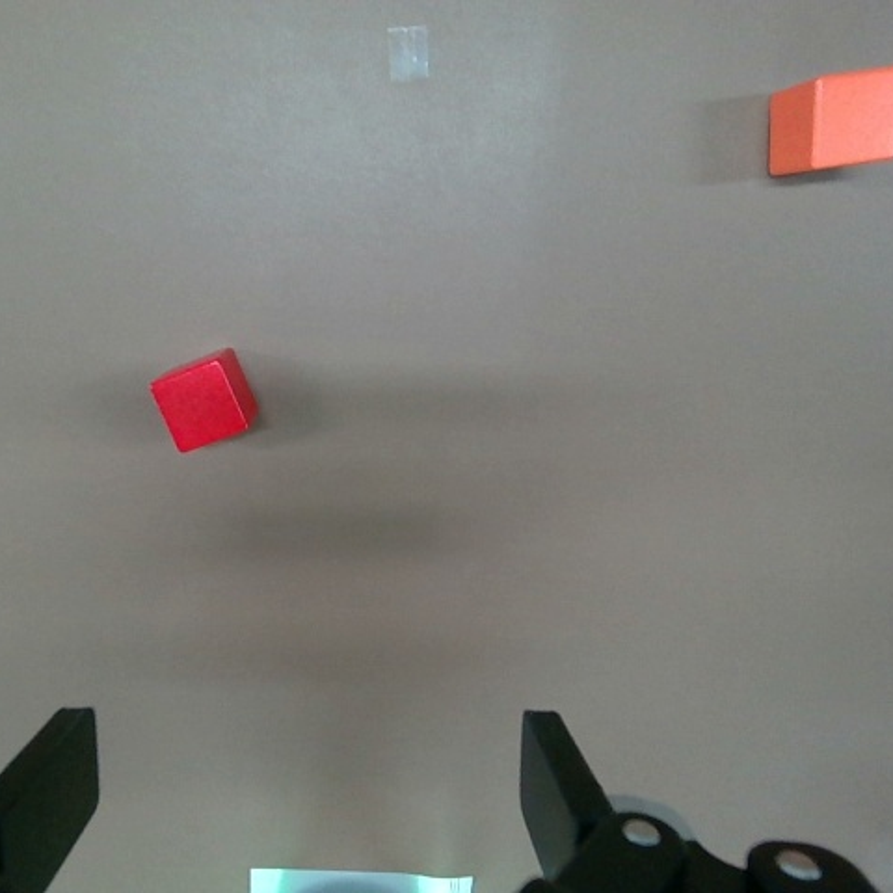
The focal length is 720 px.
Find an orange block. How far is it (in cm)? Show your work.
Location: (838, 119)
Edges: (830, 76), (843, 164)
Span in the image = sqrt((843 - 830)^2 + (164 - 76)^2) = 89 px
Real span: about 4.9 cm
Depth = focal length * real span / span in the image = 720 * 4.9 / 89 = 39.6 cm
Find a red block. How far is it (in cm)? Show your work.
Location: (205, 399)
Edges: (164, 419), (248, 384)
Span in the image = sqrt((248 - 164)^2 + (419 - 384)^2) = 91 px
Real span: about 5.9 cm
Depth = focal length * real span / span in the image = 720 * 5.9 / 91 = 46.7 cm
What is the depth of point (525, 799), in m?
0.14
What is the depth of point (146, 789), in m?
0.59
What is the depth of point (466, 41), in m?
0.44
